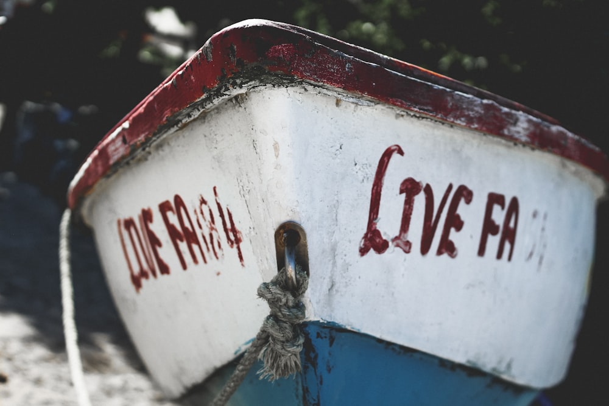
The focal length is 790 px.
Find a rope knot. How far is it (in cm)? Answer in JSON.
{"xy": [283, 325], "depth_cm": 159.1}
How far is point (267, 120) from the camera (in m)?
1.573
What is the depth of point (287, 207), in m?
1.586
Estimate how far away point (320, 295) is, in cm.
163.8
